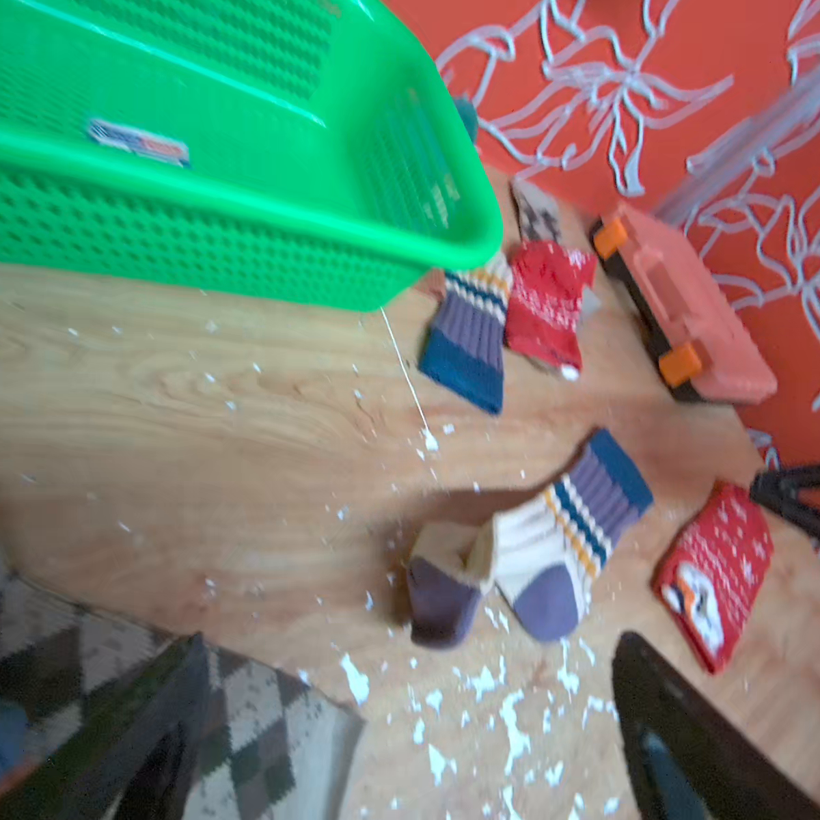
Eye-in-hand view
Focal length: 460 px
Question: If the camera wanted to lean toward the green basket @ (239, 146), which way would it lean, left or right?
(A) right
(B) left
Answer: (B)

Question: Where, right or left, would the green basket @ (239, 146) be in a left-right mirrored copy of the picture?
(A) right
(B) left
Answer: (A)

